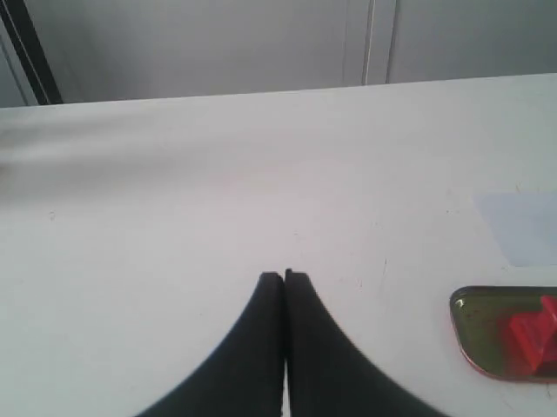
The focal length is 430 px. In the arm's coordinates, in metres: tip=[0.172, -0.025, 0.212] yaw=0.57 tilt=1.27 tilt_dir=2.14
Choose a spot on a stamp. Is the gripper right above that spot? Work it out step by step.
Stamp: pixel (535, 330)
Where the gripper would land: below the image
Offset right in the image ≈ 0.197 m
Offset up in the image ≈ 0.122 m
Image right, in the arm's axes = (cos(yaw), sin(yaw)) = (cos(0.57), sin(0.57)) = (0.842, 0.540)
Image up, in the arm's axes = (-sin(yaw), cos(yaw)) = (-0.540, 0.842)
Move = offset right × image right + offset up × image up = 0.197 × (0.842, 0.540) + 0.122 × (-0.540, 0.842) = (0.100, 0.209) m
Goal = tip + move = (0.172, -0.025) + (0.100, 0.209) = (0.272, 0.184) m
Distance to move = √(0.100² + 0.209²) = 0.232 m
Lined up (within 0.02 m)? 0.232 ≥ 0.02, so no
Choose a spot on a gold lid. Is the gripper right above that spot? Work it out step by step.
Gold lid: pixel (486, 327)
Where the gripper would land: below the image
Offset right in the image ≈ 0.170 m
Offset up in the image ≈ 0.137 m
Image right, in the arm's axes = (cos(yaw), sin(yaw)) = (cos(0.57), sin(0.57)) = (0.842, 0.540)
Image up, in the arm's axes = (-sin(yaw), cos(yaw)) = (-0.540, 0.842)
Move = offset right × image right + offset up × image up = 0.170 × (0.842, 0.540) + 0.137 × (-0.540, 0.842) = (0.069, 0.207) m
Goal = tip + move = (0.172, -0.025) + (0.069, 0.207) = (0.241, 0.182) m
Distance to move = √(0.069² + 0.207²) = 0.218 m
Lined up (within 0.02 m)? 0.218 ≥ 0.02, so no
